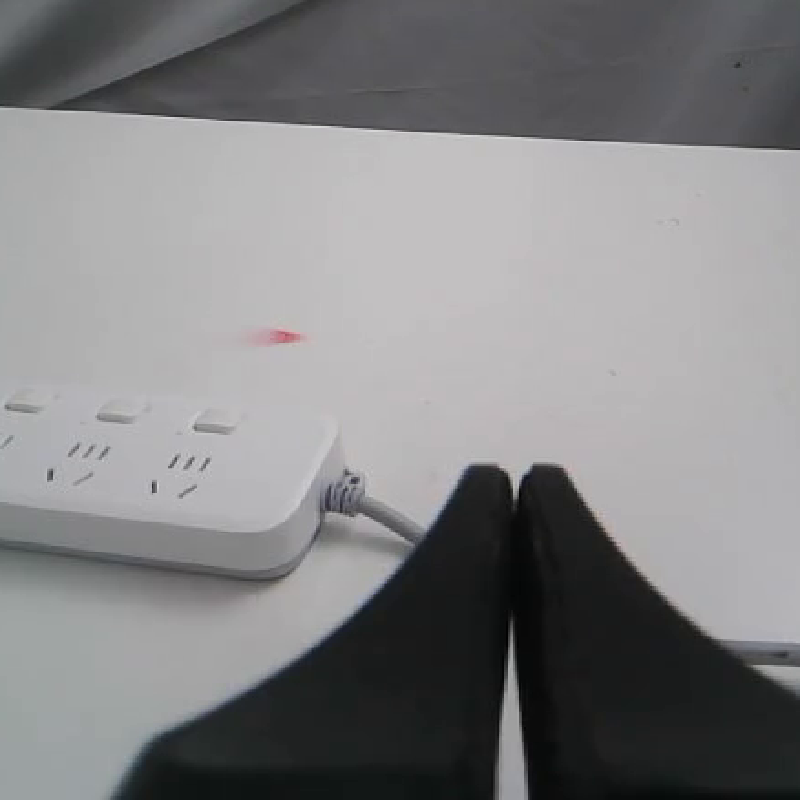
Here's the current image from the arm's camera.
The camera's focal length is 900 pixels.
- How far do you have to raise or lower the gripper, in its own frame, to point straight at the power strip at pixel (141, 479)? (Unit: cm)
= down 10.1
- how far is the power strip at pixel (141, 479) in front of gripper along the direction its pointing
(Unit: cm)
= 20.1
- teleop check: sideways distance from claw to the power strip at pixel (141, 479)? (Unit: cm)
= left 13.6
